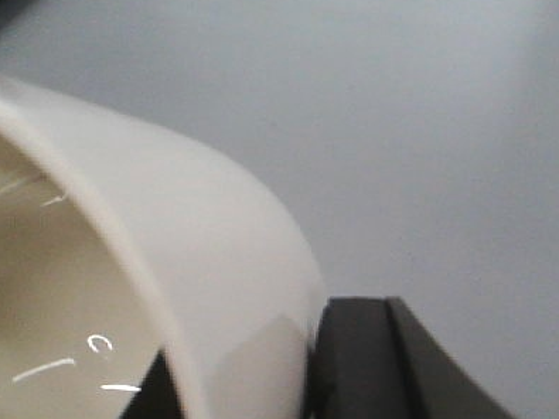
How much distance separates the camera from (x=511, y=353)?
1.19 m

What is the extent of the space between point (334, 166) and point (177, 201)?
1425 mm

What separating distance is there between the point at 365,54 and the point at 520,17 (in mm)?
431

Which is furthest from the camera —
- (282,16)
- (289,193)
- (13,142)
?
(282,16)

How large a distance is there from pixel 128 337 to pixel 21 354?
2.7 centimetres

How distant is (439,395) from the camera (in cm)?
8.9

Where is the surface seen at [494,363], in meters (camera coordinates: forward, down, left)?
(1.183, 0.253, -0.355)

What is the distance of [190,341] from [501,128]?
1.57m

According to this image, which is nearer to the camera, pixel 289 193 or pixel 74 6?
pixel 289 193

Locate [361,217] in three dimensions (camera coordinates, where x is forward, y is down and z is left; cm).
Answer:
(141.1, 1.5, -16.4)

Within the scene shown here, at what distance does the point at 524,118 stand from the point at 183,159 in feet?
5.14

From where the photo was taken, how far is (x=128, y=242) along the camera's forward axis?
0.08m

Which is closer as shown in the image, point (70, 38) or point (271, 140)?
point (271, 140)

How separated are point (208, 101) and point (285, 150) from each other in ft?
0.88

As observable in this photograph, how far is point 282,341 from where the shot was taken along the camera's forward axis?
0.332 feet

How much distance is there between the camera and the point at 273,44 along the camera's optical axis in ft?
6.02

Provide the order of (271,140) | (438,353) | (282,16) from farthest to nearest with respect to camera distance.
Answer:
(282,16) > (271,140) > (438,353)

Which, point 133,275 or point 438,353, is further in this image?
point 438,353

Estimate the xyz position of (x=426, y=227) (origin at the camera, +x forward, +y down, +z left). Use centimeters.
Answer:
(138.1, 3.4, -28.8)

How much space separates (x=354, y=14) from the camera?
74.80 inches

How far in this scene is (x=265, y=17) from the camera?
1.93 metres

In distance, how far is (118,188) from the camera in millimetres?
86

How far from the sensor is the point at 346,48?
179.9cm
